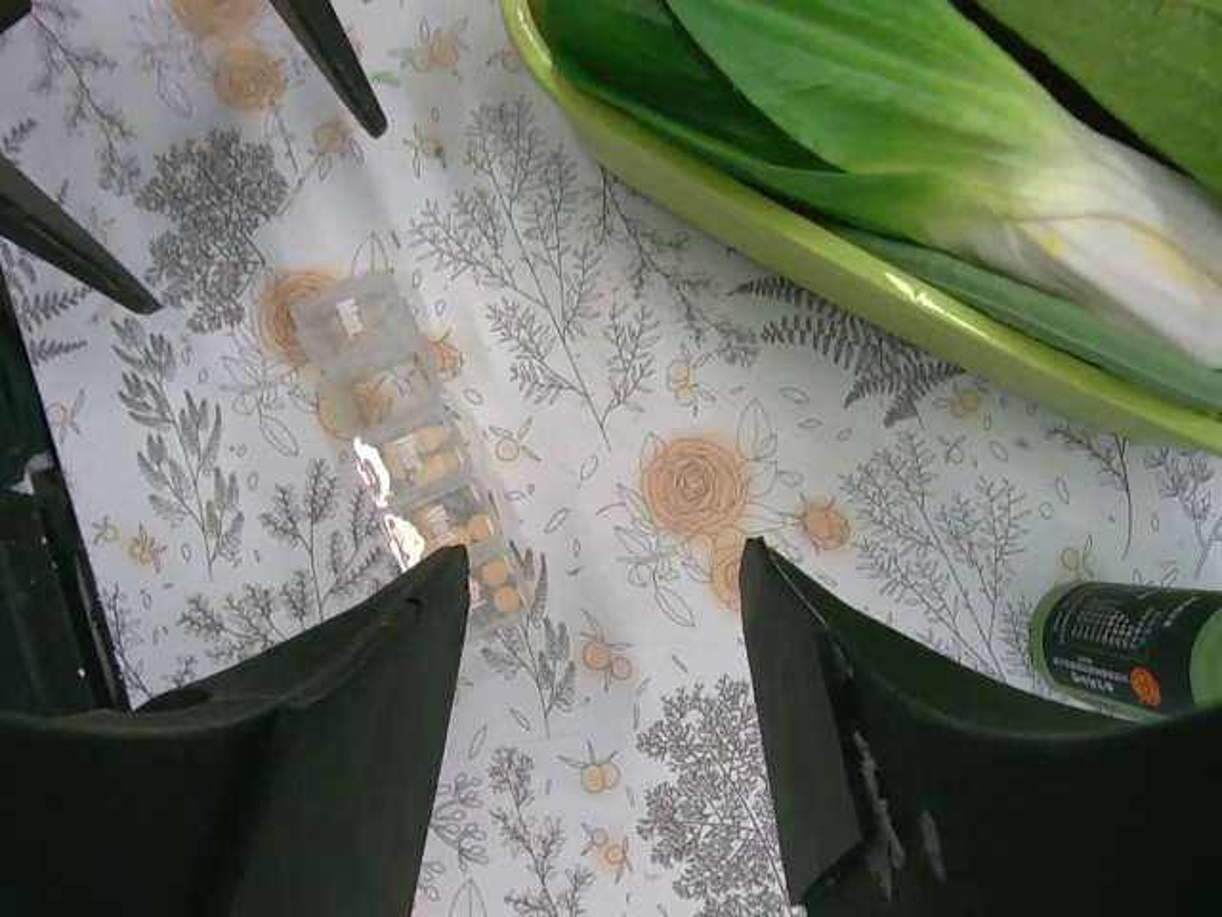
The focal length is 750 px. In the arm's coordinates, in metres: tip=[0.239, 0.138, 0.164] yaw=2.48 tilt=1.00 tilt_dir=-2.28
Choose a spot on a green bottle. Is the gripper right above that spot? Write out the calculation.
Green bottle: pixel (1127, 648)
Spot straight below the gripper: (582, 562)
Gap right in the picture: about 0.183 m
Gap up in the picture: about -0.028 m
Picture right, in the arm's axes = (cos(yaw), sin(yaw)) = (cos(2.48), sin(2.48)) = (-0.789, 0.614)
Picture up, in the arm's axes = (-sin(yaw), cos(yaw)) = (-0.614, -0.789)
Move = gap right * picture right + gap up * picture up = 0.183 * (-0.789, 0.614) + (-0.028) * (-0.614, -0.789) = (-0.127, 0.134) m
Target = tip + move = (0.239, 0.138) + (-0.127, 0.134) = (0.112, 0.272) m
Distance to move = sqrt((-0.127)^2 + 0.134^2) = 0.185 m
Lined up (within 0.02 m)? 0.185 >= 0.02, so no
